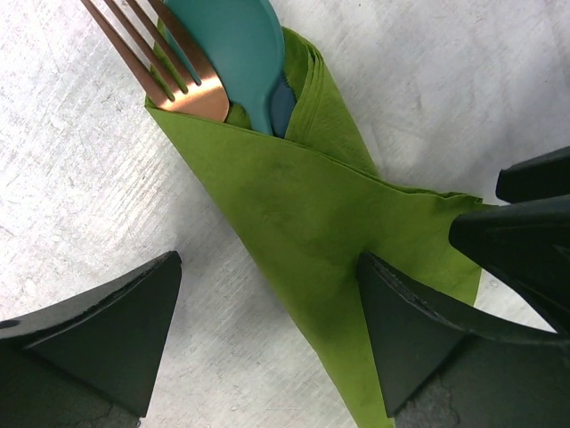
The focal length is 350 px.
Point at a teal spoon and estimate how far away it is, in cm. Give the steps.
Pixel: (238, 35)
Edges: (215, 70), (280, 25)
Apparent size = √((280 - 215)² + (70 - 25)²) = 79 px
Actual size ≈ 2.8 cm
Depth = focal length × actual size / apparent size = 350 × 2.8 / 79 = 12.4 cm
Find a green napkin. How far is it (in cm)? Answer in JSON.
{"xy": [305, 200], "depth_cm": 13.4}
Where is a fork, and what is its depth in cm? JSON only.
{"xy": [200, 97], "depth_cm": 12.8}
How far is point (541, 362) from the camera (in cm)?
4.6
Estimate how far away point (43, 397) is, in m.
0.065
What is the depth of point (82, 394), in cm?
7.6
